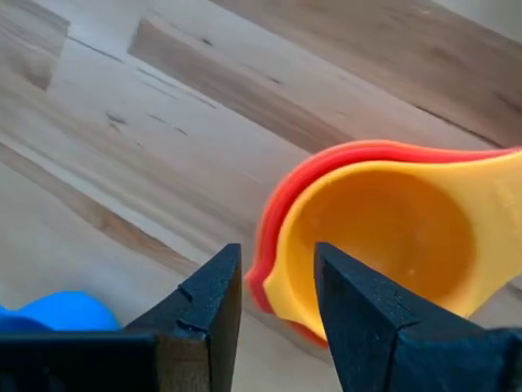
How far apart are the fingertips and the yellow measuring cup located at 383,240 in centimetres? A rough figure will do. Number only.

6

